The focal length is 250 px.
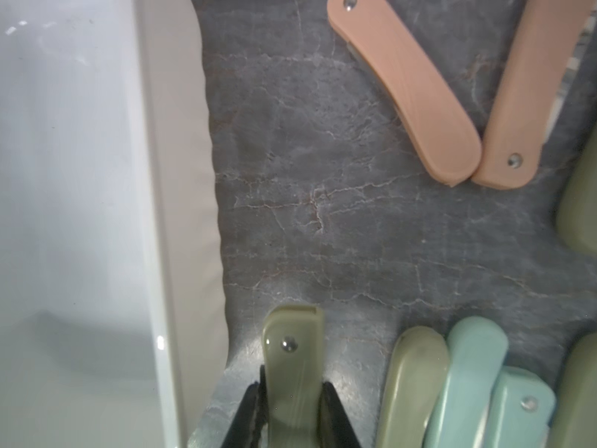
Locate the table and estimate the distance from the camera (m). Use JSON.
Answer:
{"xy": [326, 233], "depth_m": 0.131}

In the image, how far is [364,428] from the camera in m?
0.137

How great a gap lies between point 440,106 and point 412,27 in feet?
0.128

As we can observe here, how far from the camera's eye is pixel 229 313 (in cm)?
14.4

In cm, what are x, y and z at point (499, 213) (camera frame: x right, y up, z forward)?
(9.2, 0.4, 11.8)

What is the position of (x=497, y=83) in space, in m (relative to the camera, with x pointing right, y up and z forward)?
(0.088, 0.058, 0.114)

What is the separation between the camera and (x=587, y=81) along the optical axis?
0.357 ft

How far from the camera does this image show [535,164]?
0.107 meters

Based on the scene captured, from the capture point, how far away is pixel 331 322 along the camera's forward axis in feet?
0.442

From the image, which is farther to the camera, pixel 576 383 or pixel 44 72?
pixel 44 72

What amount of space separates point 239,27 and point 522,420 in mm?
222

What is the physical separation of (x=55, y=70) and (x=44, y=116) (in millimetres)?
28

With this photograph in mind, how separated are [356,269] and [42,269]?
0.205 metres

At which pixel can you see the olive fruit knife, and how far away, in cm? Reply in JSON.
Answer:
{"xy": [290, 348], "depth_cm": 8.7}

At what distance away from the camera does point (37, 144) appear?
15.6cm

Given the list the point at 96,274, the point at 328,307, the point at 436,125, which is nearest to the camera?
the point at 436,125

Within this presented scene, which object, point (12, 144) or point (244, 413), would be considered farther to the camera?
point (12, 144)

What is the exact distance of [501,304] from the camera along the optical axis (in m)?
0.121

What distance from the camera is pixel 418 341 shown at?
0.396ft
